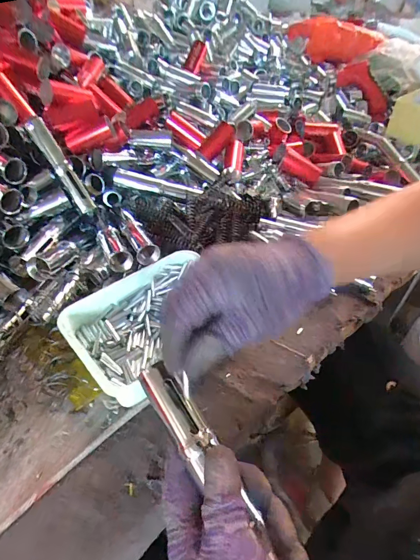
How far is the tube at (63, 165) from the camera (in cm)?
45.0
